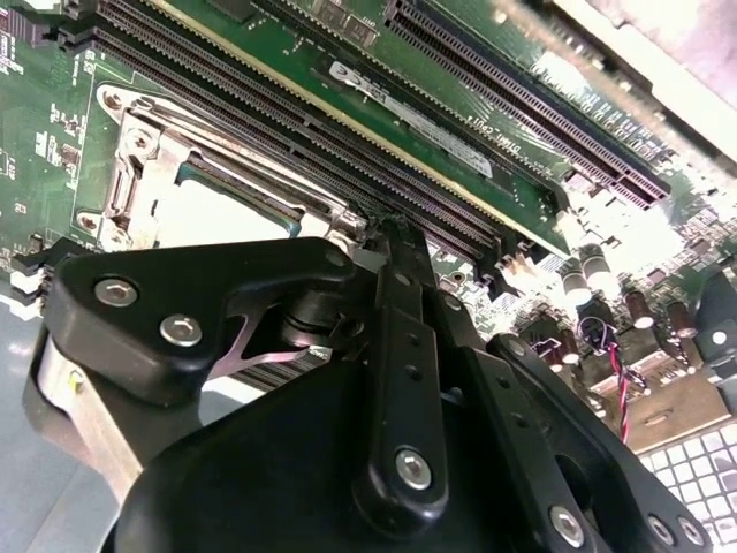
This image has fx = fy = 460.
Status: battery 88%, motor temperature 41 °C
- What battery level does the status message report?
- 88%
- What's the depth to pixel 706,373?
- 154 mm
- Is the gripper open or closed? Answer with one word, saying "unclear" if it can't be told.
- Unclear
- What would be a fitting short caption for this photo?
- Black robotic hand over a green circuit board
- Tell me whether pixel 658,387 is closer to the camera than pixel 578,203.
- No
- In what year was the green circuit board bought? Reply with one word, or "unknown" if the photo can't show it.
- Unknown
